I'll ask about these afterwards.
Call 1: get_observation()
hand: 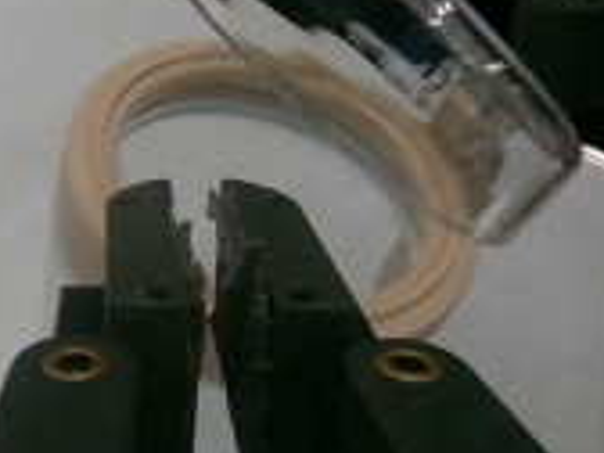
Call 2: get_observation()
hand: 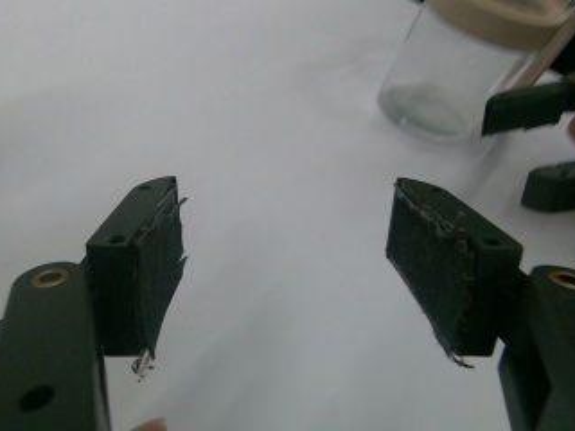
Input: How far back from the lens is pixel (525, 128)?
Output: Around 22.9 cm
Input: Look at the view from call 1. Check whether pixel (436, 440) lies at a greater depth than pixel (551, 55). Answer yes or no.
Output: No
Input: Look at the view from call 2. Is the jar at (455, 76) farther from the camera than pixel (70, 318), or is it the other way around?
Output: The jar at (455, 76)
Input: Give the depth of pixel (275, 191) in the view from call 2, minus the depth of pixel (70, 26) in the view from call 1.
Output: -8.9 cm
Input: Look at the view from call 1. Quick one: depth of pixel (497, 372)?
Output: Around 26.6 cm
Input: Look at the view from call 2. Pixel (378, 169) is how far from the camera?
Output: Around 25.7 cm
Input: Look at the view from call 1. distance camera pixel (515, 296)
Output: Around 29.2 cm
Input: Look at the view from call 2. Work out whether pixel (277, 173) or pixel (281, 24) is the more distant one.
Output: Pixel (281, 24)
